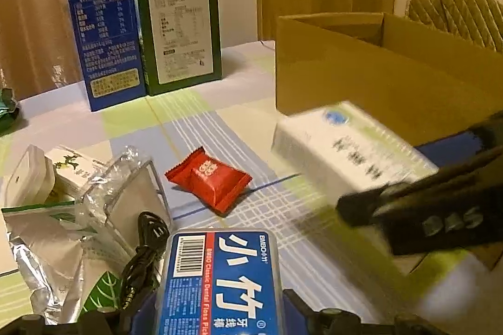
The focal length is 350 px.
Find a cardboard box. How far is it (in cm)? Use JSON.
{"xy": [363, 68], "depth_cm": 27.4}
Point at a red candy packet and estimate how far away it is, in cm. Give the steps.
Pixel: (208, 182)
Opposite edges: (182, 161), (238, 198)
Size in pixels = √((238 - 182)² + (198 - 161)²) = 67 px
Real size ≈ 6.2 cm
Depth = focal length × real size / size in pixels = 350 × 6.2 / 67 = 32.4 cm
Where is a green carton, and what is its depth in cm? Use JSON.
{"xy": [182, 27], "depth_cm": 44.6}
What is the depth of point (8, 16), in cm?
97.7
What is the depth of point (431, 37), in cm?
36.2
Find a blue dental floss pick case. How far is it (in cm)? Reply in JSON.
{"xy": [219, 286], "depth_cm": 13.6}
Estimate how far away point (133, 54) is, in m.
0.447
